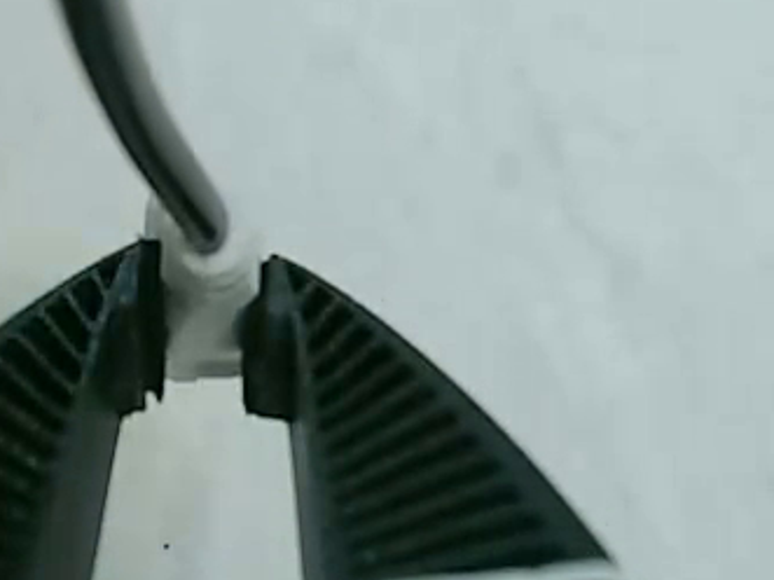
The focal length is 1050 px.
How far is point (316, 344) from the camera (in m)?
0.121
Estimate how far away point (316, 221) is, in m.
0.228
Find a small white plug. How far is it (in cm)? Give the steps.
Location: (209, 286)
Endpoints: (163, 290), (259, 280)
Apparent size = √((259 - 163)² + (290 - 280)²) = 97 px
Physical size ≈ 1.2 cm
Depth = focal length · physical size / apparent size = 1050 · 1.2 / 97 = 13.0 cm
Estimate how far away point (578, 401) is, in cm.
20.2
